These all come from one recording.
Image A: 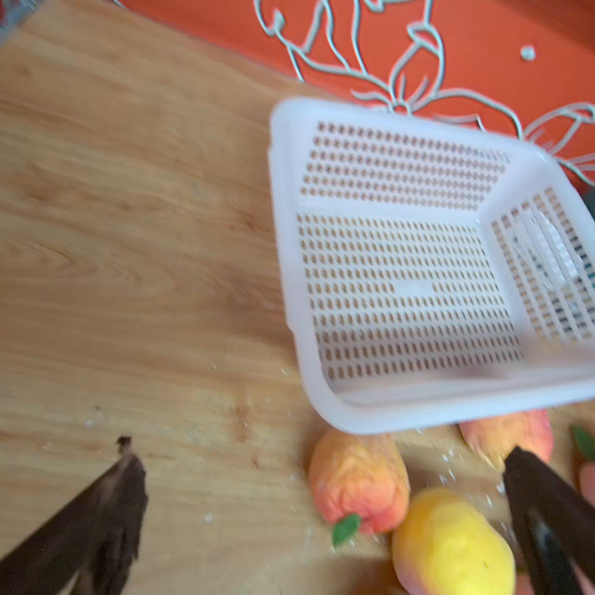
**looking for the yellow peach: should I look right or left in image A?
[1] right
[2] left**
1

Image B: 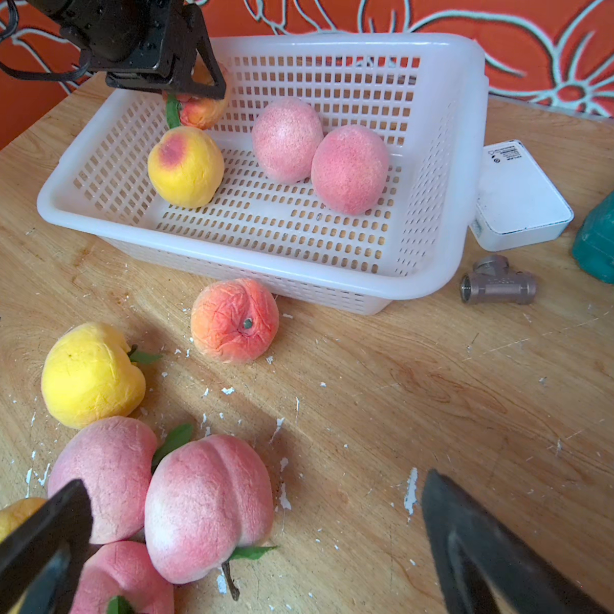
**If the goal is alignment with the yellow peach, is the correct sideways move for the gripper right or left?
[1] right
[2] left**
2

